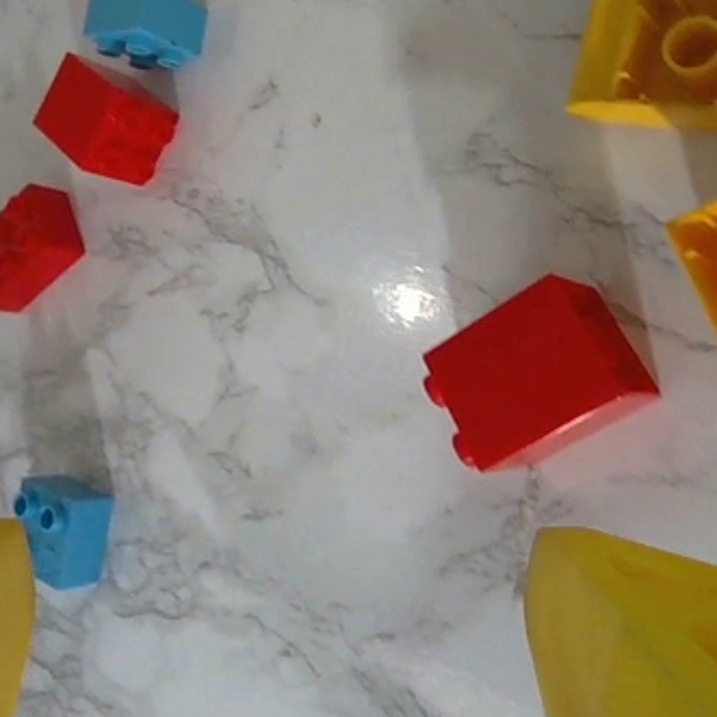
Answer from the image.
Prompt: Were the yellow brick at <700, 53> exchanged with an item placed at the very middle of the picture, in which direction, left or right, would the yellow brick at <700, 53> be carried?
Response: left

Prompt: A sideways reach starts at the red cube-like brick at <546, 367> and ends at the yellow brick at <700, 53>. Which image direction is that, right or left?
Response: right

Prompt: Reading the camera's view from left to right, is the gripper reached before the red cube-like brick at <546, 367>?
Response: yes

